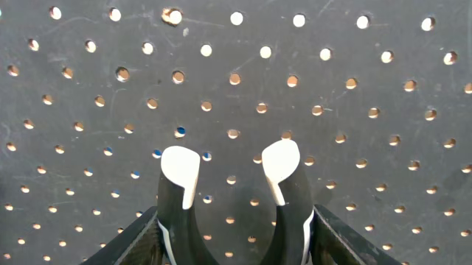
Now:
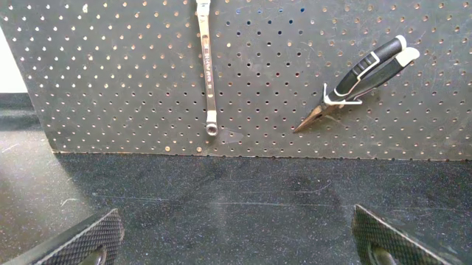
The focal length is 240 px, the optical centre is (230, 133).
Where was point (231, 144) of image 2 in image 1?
out of view
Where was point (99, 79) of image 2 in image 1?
out of view
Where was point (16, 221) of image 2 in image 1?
out of view
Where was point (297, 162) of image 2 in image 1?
out of view
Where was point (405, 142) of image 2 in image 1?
out of view
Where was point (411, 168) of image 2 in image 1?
out of view
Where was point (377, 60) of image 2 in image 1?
out of view
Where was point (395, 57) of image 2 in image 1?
out of view
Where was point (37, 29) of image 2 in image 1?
out of view
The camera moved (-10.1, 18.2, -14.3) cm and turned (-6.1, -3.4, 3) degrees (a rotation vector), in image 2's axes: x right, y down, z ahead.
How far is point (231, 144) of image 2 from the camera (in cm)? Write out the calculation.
Match in image 1: out of view, so can't triangulate
Depth by eye ≈ 37.8 cm
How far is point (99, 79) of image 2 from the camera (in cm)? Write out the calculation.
Match in image 1: out of view, so can't triangulate
Depth by eye ≈ 34.8 cm
